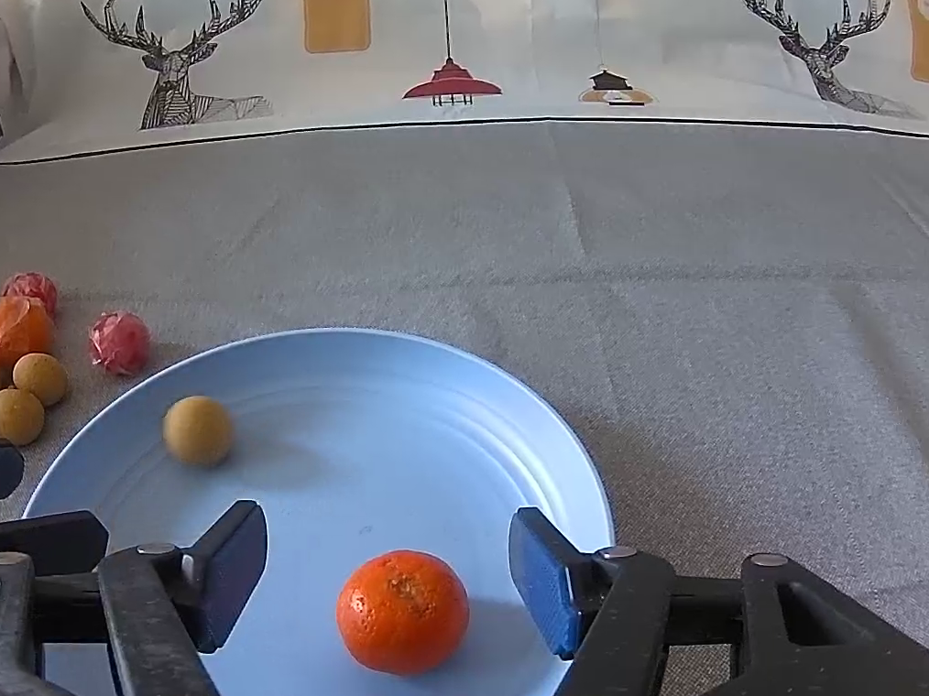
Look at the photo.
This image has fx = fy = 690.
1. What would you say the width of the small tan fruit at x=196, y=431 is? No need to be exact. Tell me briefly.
1 inch
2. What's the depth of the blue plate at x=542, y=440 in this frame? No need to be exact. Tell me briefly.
Estimated at 9 inches.
